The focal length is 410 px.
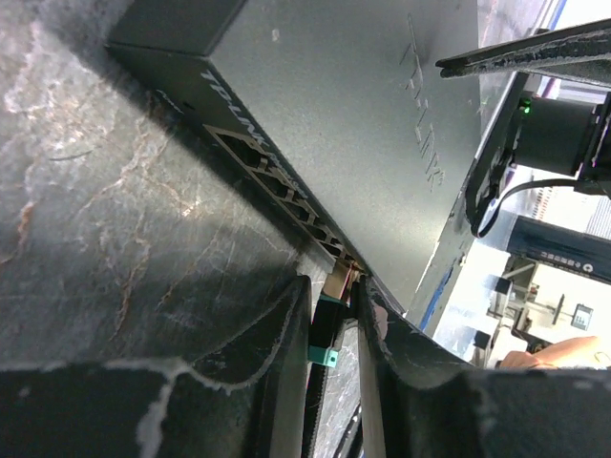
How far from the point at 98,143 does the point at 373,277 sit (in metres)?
0.093

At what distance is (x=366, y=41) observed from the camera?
0.292 feet

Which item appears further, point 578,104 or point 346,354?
point 578,104

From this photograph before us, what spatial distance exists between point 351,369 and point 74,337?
0.172m

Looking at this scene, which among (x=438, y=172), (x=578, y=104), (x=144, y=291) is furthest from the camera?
(x=578, y=104)

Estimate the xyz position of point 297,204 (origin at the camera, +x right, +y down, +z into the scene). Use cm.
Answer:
(-0.2, -0.6, 10.7)

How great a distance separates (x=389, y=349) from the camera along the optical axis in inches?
3.15

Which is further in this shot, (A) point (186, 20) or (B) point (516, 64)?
(B) point (516, 64)

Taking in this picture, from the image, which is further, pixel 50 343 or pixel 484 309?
pixel 484 309

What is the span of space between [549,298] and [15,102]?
5.988m

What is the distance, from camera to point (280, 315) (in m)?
0.103

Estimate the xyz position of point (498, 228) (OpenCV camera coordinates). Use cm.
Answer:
(27.2, -0.1, 56.0)

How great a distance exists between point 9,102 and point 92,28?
18 millimetres

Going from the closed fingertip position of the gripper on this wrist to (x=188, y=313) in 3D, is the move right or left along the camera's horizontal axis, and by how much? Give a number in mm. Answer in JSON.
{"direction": "left", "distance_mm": 39}

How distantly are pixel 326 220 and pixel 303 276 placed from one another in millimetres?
38

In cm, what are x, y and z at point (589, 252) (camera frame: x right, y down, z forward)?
(45.5, 3.7, 62.4)

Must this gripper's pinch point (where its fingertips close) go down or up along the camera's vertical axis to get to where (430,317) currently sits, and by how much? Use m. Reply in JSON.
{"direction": "down", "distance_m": 0.055}

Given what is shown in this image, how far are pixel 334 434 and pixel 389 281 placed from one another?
13.6 cm

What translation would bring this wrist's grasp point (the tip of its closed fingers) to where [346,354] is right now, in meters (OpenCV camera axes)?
(0.012, 0.047, 0.066)

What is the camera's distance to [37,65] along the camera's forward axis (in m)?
0.065

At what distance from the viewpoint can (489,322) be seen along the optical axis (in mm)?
810

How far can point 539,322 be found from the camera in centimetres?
510.3

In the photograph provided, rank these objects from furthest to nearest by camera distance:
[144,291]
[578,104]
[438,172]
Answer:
[578,104]
[438,172]
[144,291]

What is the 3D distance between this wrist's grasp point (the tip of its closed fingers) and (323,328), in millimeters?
21

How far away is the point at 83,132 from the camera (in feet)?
0.241

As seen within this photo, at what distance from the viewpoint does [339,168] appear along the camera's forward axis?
9.8 cm

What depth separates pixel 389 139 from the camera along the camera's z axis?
11.4 cm
